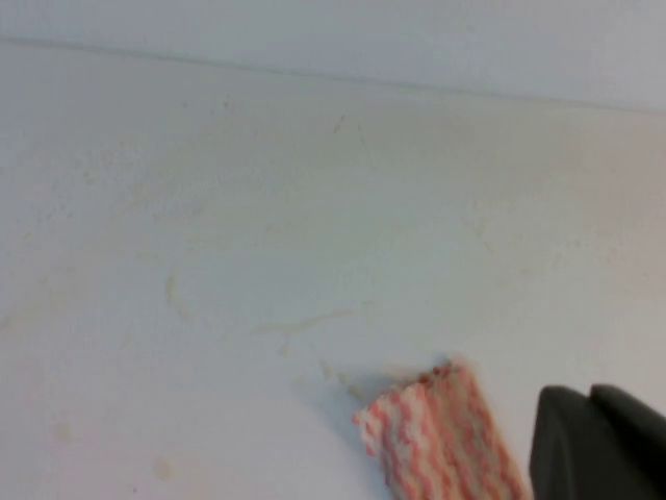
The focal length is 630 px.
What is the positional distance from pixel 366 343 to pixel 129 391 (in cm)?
16.2

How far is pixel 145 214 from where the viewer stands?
0.49m

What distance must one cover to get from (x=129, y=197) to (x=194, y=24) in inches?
6.42

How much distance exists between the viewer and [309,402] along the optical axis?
16.17 inches

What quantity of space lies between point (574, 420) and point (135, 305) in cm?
39.7

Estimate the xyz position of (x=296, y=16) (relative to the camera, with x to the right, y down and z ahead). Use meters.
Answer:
(-0.023, -0.196, 0.514)

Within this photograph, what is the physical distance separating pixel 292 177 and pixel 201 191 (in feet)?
0.24

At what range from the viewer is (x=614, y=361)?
1.340 feet

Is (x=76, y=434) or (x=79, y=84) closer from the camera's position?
(x=76, y=434)

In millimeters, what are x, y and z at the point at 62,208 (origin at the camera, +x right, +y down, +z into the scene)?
(-207, -38, 500)

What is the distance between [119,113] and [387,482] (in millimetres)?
375

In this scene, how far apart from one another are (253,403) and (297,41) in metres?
0.31

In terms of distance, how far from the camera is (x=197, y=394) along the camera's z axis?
0.42 m

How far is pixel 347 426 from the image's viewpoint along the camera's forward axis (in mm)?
401

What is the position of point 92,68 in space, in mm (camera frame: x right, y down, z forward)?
(-210, -171, 573)

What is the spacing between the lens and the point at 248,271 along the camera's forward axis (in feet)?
1.51

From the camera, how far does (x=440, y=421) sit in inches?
15.40

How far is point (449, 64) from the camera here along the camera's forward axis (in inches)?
20.73

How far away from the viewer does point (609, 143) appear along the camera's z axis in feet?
1.62
